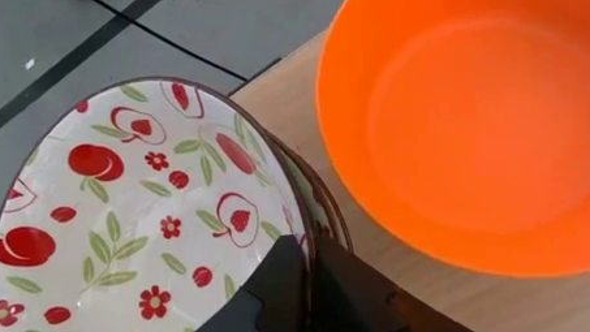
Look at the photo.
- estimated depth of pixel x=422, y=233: 0.15 m
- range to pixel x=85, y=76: 1.51 m
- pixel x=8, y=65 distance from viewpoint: 1.63 m
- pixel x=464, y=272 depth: 0.18 m
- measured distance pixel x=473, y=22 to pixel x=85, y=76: 1.59 m
